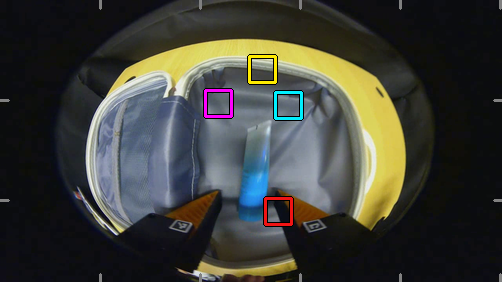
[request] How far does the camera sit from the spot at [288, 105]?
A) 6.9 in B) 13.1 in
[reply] A) 6.9 in
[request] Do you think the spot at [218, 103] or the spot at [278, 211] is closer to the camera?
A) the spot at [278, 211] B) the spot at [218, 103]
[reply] A) the spot at [278, 211]
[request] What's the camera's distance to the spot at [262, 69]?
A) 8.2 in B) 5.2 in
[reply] B) 5.2 in
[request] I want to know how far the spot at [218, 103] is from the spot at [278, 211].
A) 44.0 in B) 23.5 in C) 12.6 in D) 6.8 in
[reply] D) 6.8 in
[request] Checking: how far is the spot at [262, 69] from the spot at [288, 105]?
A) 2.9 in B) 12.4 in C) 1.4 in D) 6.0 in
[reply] A) 2.9 in
